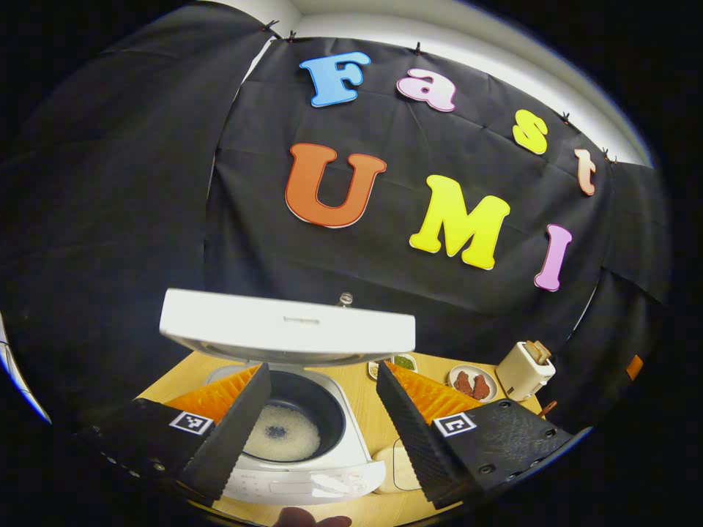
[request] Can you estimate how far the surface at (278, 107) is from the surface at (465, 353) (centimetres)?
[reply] Around 125.3 cm
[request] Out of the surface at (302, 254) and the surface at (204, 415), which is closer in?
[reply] The surface at (204, 415)
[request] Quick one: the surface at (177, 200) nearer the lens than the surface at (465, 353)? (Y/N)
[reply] Y
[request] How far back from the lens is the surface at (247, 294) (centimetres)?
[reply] Around 79.5 cm
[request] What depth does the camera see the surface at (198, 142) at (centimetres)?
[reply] Around 53.4 cm
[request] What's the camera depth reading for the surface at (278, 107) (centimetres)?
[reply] Around 61.1 cm
